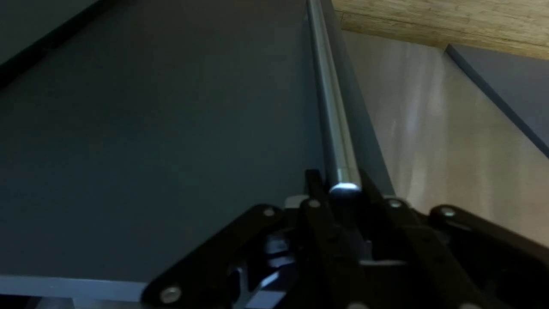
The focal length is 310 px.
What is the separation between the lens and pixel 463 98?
2.033 feet

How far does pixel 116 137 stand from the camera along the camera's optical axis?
0.661 feet

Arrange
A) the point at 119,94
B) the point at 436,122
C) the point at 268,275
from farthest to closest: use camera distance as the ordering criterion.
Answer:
the point at 436,122 > the point at 119,94 > the point at 268,275

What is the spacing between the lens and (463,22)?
2.905ft

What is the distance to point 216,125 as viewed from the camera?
0.722 ft

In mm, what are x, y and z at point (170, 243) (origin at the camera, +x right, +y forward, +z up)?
(-50, 148, -42)

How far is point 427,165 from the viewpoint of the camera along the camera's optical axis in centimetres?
44.2

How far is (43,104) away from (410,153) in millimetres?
430

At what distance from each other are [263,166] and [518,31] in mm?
1050

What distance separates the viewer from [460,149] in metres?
0.48

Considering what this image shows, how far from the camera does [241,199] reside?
0.17m

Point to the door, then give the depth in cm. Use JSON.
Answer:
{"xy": [193, 129], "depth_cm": 21.4}

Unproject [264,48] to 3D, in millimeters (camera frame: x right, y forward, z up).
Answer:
(-12, 323, 110)

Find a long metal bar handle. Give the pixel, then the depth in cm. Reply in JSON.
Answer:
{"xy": [331, 98], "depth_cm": 20.5}

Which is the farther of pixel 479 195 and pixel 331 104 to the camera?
pixel 479 195

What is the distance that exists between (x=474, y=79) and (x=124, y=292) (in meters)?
0.78

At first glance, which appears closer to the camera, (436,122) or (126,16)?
(126,16)

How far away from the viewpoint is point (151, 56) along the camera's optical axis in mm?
289

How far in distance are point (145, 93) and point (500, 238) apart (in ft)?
0.77
